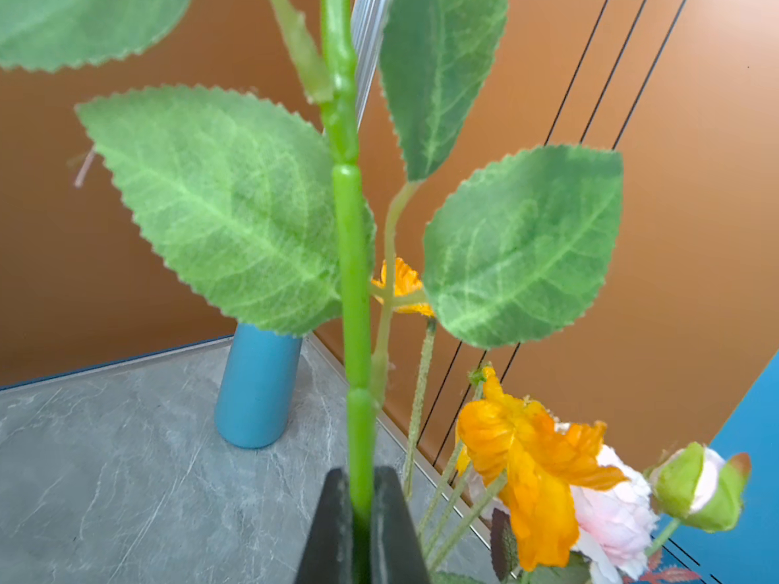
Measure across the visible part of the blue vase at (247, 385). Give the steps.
Real size ≈ 8.8 cm
Edge pixels: (222, 380), (291, 396)
Size in the image = √((291 - 222)² + (396 - 380)²) = 71 px
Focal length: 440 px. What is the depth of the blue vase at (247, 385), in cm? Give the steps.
Depth = focal length × real size / size in the image = 440 × 8.8 / 71 = 54.5 cm
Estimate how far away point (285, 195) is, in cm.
7.6
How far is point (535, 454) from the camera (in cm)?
14.5
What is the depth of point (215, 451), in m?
0.572
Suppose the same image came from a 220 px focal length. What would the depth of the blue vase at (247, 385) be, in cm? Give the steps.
Depth = focal length × real size / size in the image = 220 × 8.8 / 71 = 27.3 cm
